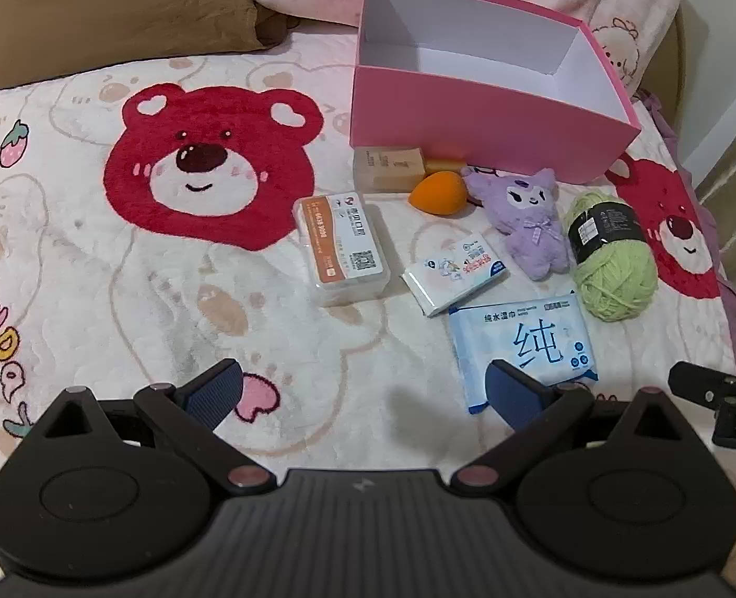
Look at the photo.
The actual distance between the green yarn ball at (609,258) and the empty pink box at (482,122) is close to 155 mm.
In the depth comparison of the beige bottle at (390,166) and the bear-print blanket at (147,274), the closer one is the bear-print blanket.
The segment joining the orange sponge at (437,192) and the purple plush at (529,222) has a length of 81 mm.
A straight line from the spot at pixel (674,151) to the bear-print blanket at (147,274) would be 655 mm long.
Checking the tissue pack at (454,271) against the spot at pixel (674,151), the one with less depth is the tissue pack at (454,271).
